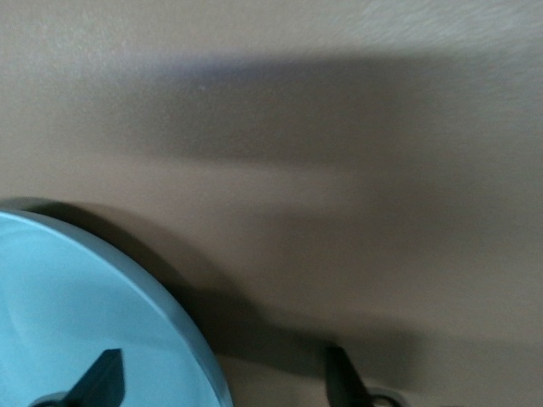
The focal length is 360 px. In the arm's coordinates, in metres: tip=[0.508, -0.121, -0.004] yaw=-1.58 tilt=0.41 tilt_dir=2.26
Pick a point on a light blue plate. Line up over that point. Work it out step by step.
Light blue plate: at (46, 296)
Where the gripper would land: (225, 353)
Offset right in the image ≈ -0.106 m
Offset up in the image ≈ 0.008 m
Image right, in the arm's axes = (cos(yaw), sin(yaw)) = (cos(-1.58), sin(-1.58)) = (-0.009, -1.000)
Image up, in the arm's axes = (-sin(yaw), cos(yaw)) = (1.000, -0.009)
Move = offset right × image right + offset up × image up = -0.106 × (-0.009, -1.000) + 0.008 × (1.000, -0.009) = (0.009, 0.106) m
Target = tip + move = (0.508, -0.121) + (0.009, 0.106) = (0.517, -0.015) m
Length of the move = √(0.009² + 0.106²) = 0.106 m
Lined up before moving (within 0.02 m)? 0.106 ≥ 0.02, so no
